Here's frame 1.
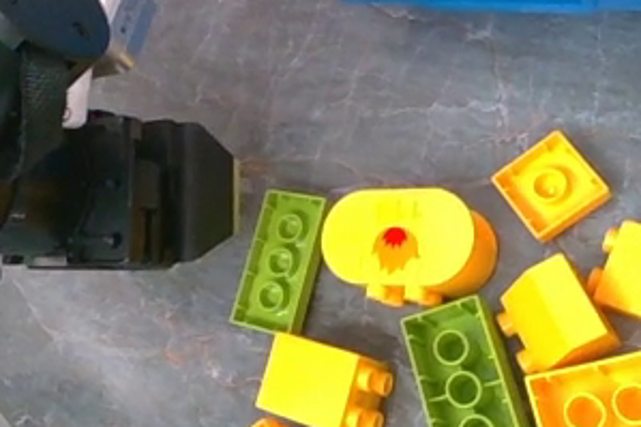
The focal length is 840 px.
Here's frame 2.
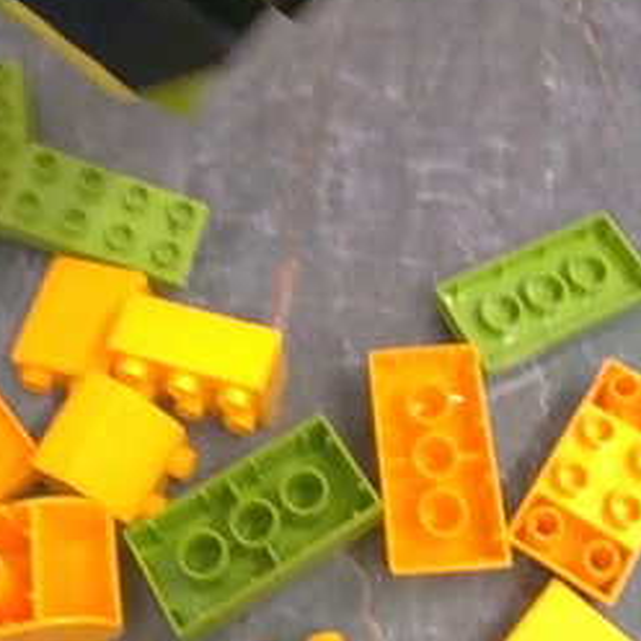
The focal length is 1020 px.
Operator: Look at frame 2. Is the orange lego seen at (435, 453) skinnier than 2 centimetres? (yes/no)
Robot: No
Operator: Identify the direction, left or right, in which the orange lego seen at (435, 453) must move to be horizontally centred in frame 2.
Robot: left
